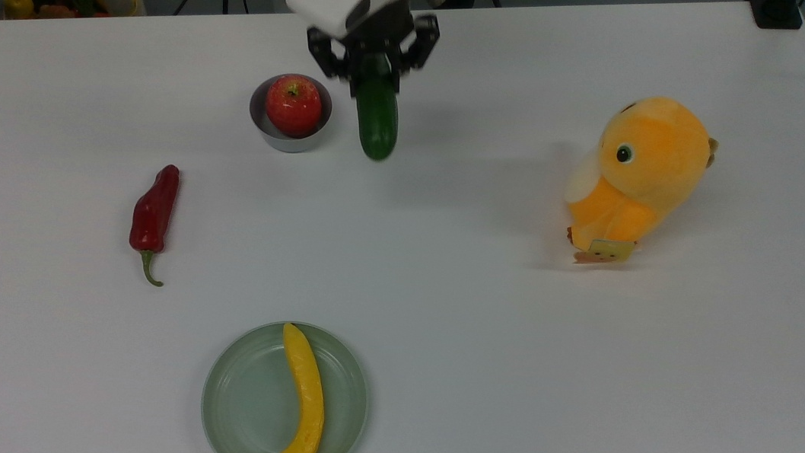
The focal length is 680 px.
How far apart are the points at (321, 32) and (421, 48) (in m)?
0.108
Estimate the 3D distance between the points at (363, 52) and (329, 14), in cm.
13.5
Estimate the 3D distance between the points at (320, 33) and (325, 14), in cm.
12.5
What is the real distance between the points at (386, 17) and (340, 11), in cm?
7.8
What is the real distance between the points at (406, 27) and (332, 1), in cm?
13.3
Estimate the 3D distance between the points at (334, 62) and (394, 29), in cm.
10.6
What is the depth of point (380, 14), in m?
0.637
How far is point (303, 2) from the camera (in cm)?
58.6
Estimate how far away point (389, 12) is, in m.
0.637
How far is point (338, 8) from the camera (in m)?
0.578
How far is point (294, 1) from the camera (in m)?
0.593
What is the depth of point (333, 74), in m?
0.744
